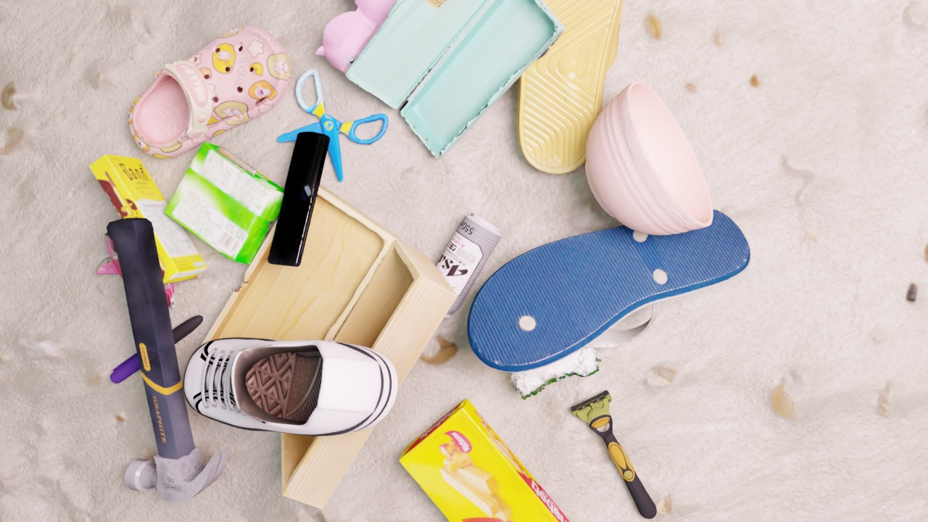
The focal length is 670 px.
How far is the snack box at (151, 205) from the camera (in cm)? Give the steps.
Edge pixels: (107, 154), (187, 279)
Actual span across the view ≈ 16.2 cm
Span in the image = √((187 − 107)² + (279 − 154)²) = 148 px
Depth = focal length × actual span / span in the image = 670 × 16.2 / 148 = 73.3 cm
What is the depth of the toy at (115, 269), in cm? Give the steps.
Edge pixels: (106, 250), (174, 302)
Actual span across the view ≈ 9.6 cm
Span in the image = √((174 − 106)² + (302 − 250)²) = 86 px
Depth = focal length × actual span / span in the image = 670 × 9.6 / 86 = 74.8 cm
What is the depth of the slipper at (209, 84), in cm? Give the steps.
Edge pixels: (130, 132), (286, 53)
Actual span across the view ≈ 18.4 cm
Span in the image = √((286 − 130)² + (132 − 53)²) = 175 px
Depth = focal length × actual span / span in the image = 670 × 18.4 / 175 = 70.4 cm
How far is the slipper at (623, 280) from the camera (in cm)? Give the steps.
Edge pixels: (468, 342), (728, 216)
Actual span across the view ≈ 28.8 cm
Span in the image = √((728 − 468)² + (342 − 216)²) = 289 px
Depth = focal length × actual span / span in the image = 670 × 28.8 / 289 = 66.8 cm
